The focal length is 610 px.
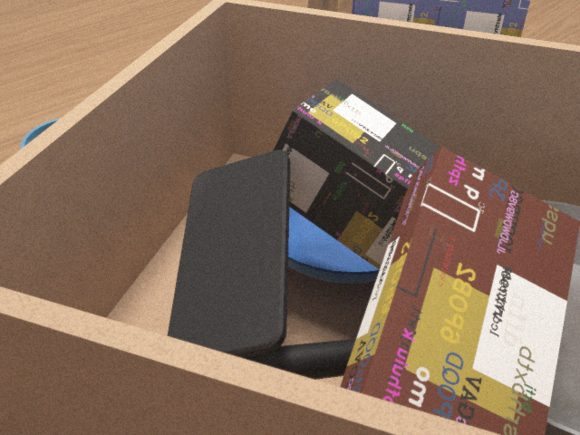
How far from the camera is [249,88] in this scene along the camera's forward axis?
0.616 metres

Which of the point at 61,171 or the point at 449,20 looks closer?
the point at 61,171

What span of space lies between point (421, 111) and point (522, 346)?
295mm

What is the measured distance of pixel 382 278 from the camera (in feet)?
1.134

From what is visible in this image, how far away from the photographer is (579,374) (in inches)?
17.17

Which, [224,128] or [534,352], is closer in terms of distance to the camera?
[534,352]

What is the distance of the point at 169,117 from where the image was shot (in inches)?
20.18

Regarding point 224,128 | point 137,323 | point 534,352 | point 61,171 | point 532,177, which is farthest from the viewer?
point 224,128

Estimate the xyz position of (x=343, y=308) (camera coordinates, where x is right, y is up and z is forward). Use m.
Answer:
(0.043, -0.074, 0.497)

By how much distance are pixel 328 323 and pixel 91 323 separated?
25.2 centimetres

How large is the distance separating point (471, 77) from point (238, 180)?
0.254m

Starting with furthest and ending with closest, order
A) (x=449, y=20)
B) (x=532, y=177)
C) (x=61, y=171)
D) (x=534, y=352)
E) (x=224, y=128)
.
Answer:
(x=224, y=128) > (x=532, y=177) > (x=449, y=20) > (x=61, y=171) > (x=534, y=352)

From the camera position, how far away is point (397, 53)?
54.4cm

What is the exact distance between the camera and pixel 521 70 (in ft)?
1.693

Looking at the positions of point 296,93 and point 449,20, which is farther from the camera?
point 296,93

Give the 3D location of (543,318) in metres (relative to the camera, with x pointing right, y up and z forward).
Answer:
(0.140, -0.056, 0.337)

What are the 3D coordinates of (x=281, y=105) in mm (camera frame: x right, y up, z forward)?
(-9, 113, 616)

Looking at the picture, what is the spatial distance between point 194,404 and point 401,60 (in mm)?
387

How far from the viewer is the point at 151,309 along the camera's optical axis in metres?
0.493

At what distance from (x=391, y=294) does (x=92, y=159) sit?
0.228 metres

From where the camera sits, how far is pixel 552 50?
0.498 m

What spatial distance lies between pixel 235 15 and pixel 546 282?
1.234ft

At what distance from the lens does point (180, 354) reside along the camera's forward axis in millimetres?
251
